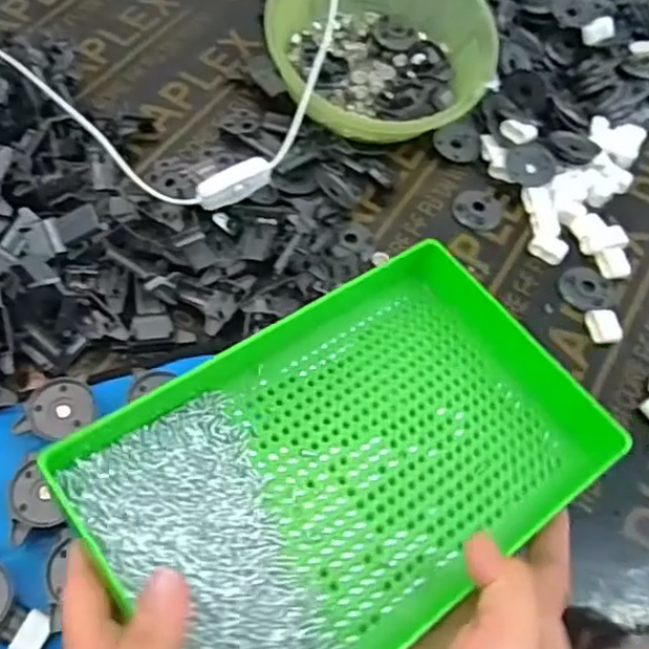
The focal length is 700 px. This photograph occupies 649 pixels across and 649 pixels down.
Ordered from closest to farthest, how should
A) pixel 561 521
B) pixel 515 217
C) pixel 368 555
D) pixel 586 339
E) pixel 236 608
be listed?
1. pixel 236 608
2. pixel 368 555
3. pixel 561 521
4. pixel 586 339
5. pixel 515 217

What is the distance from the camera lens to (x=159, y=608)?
0.243m

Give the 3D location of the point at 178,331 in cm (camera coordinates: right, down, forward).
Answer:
(-10.6, 0.6, 49.2)

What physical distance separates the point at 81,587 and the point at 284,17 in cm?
51.2

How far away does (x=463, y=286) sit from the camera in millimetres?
401

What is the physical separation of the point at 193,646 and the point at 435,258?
0.785ft

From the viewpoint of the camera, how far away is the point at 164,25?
686mm

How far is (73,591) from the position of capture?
10.81 inches

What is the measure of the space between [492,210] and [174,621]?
0.460m

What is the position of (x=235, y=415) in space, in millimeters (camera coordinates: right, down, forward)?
(-45, 45, 339)

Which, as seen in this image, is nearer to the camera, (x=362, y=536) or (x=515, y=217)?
(x=362, y=536)

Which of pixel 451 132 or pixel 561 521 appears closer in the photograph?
pixel 561 521

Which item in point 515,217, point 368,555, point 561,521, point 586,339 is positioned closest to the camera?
point 368,555

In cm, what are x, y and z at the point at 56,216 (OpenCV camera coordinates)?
(-20.0, -7.9, 49.9)

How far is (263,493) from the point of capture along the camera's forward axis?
12.59 inches

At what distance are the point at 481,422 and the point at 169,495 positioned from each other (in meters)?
0.170

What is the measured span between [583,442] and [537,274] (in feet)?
0.775

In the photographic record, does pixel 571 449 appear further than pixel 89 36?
No

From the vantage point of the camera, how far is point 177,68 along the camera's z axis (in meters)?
0.654

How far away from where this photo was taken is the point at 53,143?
537mm

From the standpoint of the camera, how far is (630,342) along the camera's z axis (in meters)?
0.561

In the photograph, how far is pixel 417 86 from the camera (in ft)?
2.063

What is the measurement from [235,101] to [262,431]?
15.74 inches
